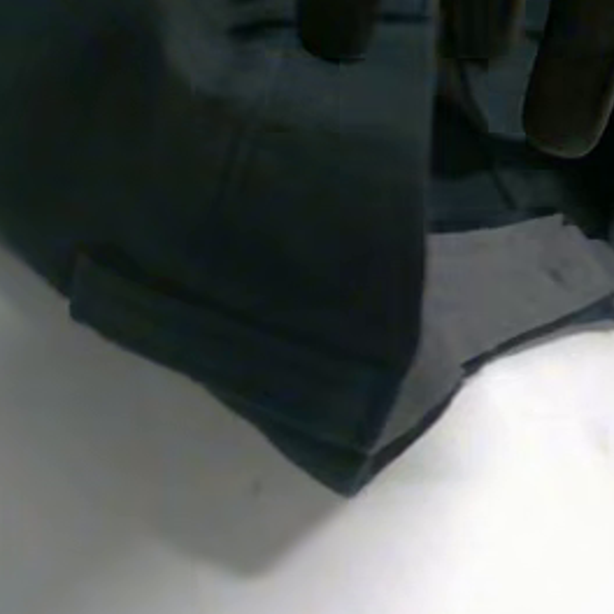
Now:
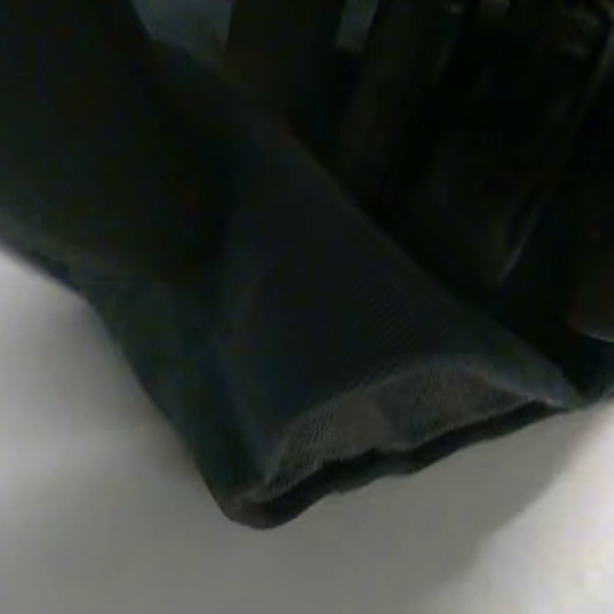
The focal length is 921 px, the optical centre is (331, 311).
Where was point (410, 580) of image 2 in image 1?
out of view
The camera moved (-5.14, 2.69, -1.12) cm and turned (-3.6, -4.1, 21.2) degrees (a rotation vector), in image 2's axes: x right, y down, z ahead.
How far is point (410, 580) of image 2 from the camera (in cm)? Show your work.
Match in image 1: out of view, so can't triangulate
Estimated depth ≈ 13.6 cm
